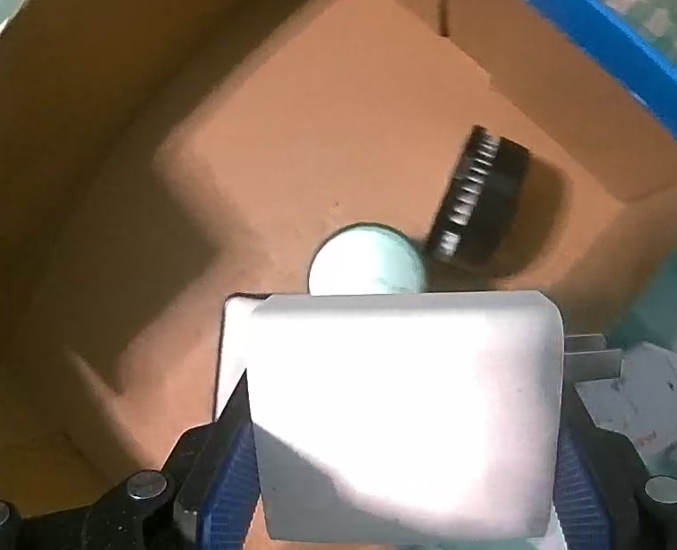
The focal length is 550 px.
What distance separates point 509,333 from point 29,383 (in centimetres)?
28.7

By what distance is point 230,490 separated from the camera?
8.8cm

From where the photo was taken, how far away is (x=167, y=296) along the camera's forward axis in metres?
0.27

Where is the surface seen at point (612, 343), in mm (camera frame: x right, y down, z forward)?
(131, 35, 242)

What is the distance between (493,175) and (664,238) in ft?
0.23

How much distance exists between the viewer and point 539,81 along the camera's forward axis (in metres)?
0.21

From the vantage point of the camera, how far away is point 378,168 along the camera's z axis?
0.26 m

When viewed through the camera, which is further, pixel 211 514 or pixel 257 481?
pixel 257 481

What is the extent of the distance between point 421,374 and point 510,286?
162mm

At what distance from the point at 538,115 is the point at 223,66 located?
16.4 centimetres

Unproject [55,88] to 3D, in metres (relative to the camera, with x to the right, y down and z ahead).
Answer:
(-0.131, -0.082, 0.219)

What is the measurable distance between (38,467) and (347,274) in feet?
0.62

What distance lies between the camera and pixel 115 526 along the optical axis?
0.07 meters

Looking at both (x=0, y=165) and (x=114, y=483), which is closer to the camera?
(x=0, y=165)

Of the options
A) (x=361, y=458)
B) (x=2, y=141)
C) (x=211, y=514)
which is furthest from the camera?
(x=2, y=141)

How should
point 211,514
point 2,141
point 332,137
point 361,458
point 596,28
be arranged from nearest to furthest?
point 211,514 < point 361,458 < point 596,28 < point 2,141 < point 332,137

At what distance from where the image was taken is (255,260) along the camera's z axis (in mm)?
268

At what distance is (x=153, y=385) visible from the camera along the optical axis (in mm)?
273

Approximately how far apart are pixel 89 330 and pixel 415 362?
23.5 centimetres

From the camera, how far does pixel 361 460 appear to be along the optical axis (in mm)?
104

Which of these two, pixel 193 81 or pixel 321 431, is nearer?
pixel 321 431

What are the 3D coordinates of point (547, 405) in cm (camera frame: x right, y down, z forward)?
(3.9, 2.5, 9.7)

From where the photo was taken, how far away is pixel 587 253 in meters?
0.24
